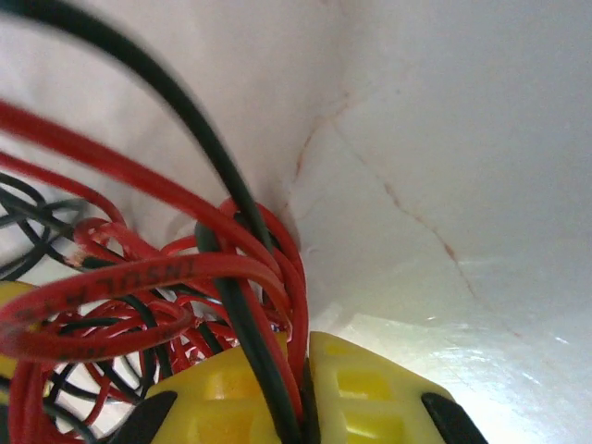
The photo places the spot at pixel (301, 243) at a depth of 88 mm.
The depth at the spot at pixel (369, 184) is 69 mm.
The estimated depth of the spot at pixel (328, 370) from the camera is 72 mm.
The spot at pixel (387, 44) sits 54 mm from the camera.
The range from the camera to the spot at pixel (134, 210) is 119 mm.
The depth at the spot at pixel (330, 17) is 55 mm.
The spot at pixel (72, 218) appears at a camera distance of 138 mm.
